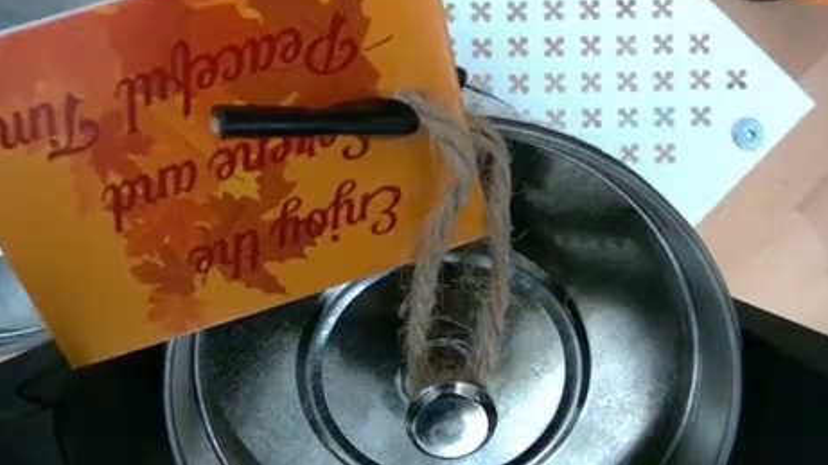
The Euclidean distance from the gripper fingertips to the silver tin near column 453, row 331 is 3.2 centimeters.
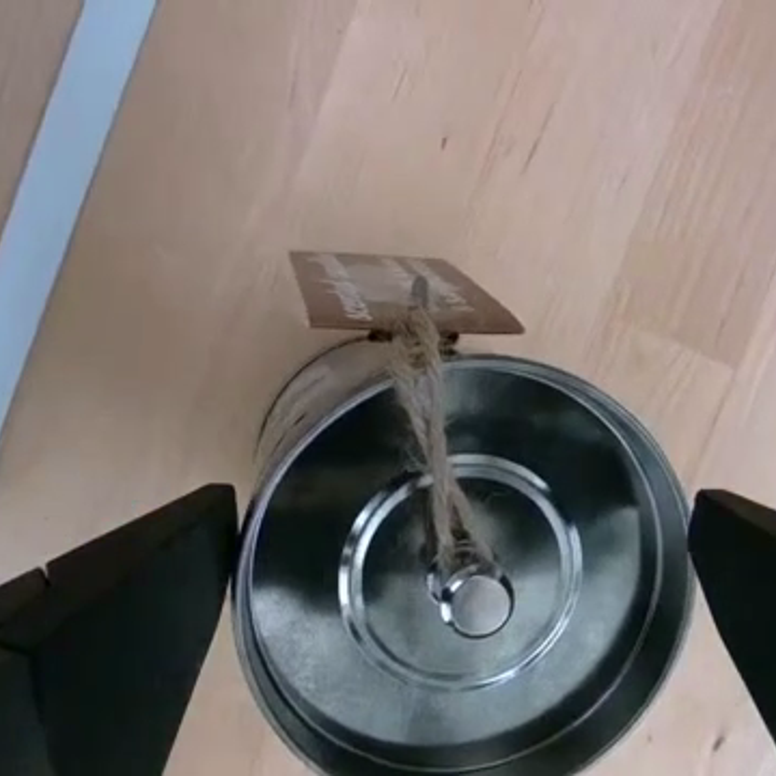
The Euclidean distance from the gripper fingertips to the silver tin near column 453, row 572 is 1.0 centimeters.
